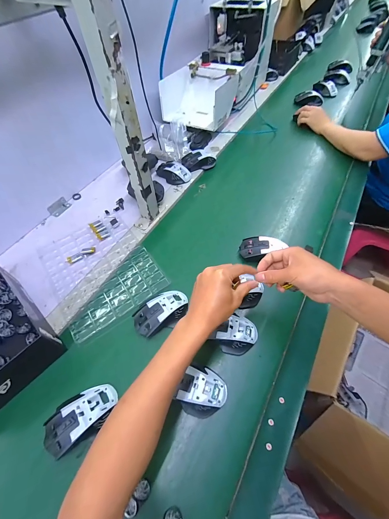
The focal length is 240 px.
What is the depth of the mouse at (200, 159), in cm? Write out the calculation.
Edge pixels: (181, 162), (216, 159)
Actual span ≈ 11.6 cm
Span in the image = √((216 - 181)² + (162 - 159)²) = 35 px
Distance from the camera = focal length · actual span / span in the image = 240 · 11.6 / 35 = 79.5 cm
